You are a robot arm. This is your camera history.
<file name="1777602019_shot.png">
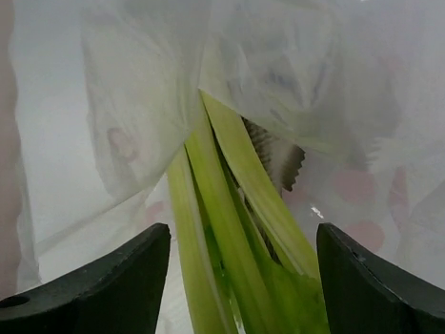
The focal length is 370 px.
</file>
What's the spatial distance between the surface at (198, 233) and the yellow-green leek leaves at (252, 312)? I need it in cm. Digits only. 4.1
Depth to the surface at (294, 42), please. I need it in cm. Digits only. 27.9
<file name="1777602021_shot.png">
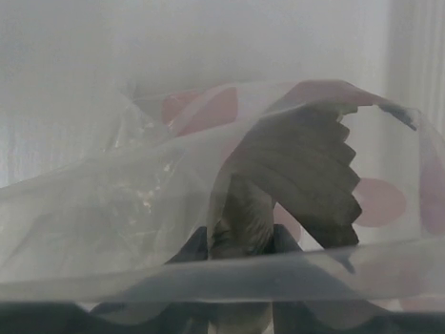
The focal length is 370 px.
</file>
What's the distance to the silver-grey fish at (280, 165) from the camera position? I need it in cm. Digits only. 11.8
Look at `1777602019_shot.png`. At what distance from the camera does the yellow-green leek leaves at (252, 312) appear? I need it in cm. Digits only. 14.5
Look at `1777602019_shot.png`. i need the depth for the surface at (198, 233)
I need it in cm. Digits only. 16.4
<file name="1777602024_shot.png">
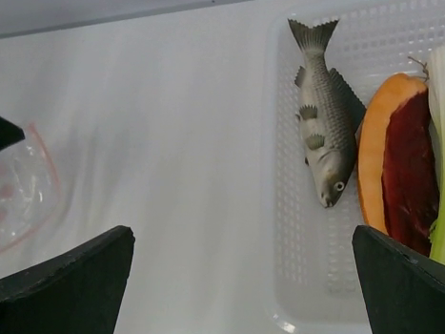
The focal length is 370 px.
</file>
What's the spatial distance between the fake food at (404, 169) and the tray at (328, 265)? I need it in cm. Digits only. 12.8
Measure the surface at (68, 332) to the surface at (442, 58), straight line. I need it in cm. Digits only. 42.6
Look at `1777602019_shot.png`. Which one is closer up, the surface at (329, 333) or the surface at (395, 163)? surface at (329, 333)
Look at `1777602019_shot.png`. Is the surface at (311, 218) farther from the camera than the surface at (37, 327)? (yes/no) yes
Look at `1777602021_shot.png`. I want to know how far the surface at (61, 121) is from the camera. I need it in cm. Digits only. 20.9
